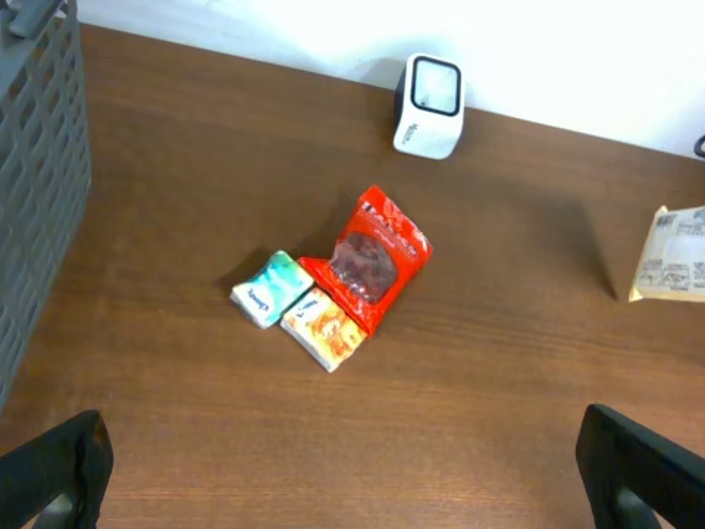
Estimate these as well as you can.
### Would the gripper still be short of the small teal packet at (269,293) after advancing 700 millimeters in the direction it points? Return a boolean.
False

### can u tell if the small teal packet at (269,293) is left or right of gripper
Left

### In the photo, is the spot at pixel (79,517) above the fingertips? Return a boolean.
False

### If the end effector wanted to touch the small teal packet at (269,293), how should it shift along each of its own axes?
81 millimeters left, 168 millimeters down, 353 millimeters forward

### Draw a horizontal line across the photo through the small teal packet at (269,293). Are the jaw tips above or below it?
Below

